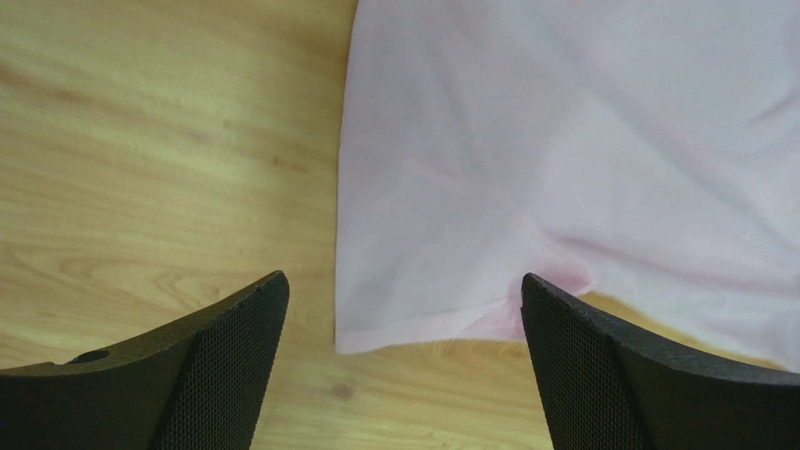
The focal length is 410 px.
Compared with the fingertips, the pink cloth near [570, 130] sits off to the side by 9.9 cm right.
Along the gripper's pointing direction, the pink cloth lies ahead of the fingertips by 12.0 cm.
